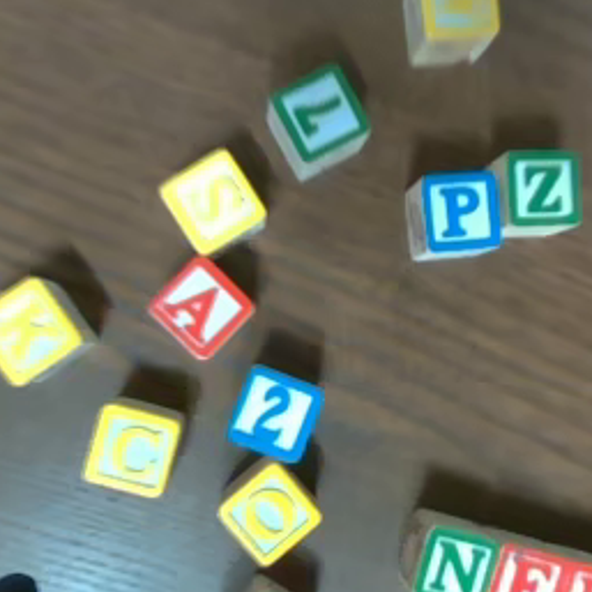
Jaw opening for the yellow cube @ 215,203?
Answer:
1.2 inches
